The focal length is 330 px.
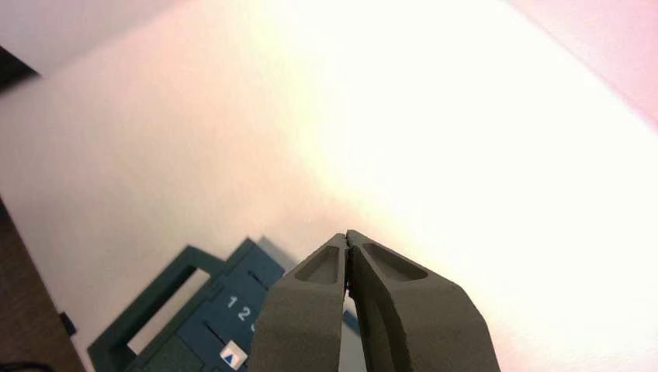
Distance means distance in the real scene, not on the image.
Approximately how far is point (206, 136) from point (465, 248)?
344mm

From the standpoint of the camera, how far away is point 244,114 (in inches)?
16.98

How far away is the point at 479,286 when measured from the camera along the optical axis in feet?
1.198

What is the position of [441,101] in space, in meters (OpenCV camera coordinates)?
(0.150, -0.110, 0.436)

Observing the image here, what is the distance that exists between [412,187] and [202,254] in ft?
0.808

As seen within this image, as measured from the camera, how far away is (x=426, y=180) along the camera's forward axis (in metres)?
0.402

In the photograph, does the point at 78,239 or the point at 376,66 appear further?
the point at 376,66

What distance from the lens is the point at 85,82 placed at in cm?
44.7

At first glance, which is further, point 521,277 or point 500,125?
point 500,125

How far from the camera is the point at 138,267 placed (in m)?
0.371

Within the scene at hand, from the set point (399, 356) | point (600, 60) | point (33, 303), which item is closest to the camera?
point (399, 356)

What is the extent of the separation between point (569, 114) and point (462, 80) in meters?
0.144

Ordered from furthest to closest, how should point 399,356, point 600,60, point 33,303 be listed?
point 600,60, point 33,303, point 399,356

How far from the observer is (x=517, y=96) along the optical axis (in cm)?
43.7

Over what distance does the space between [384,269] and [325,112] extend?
0.354 meters

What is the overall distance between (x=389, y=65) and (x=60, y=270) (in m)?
0.475

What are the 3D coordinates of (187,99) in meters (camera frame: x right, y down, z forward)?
(-0.186, -0.113, 0.438)

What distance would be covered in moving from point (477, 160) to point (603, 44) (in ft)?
0.726

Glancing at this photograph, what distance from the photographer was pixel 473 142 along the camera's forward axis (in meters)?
0.417

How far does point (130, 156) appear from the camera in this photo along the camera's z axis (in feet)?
1.355

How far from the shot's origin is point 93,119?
42.9 cm

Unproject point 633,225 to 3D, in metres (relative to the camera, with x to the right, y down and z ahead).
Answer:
(0.360, 0.048, 0.385)

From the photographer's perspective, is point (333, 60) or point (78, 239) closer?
point (78, 239)
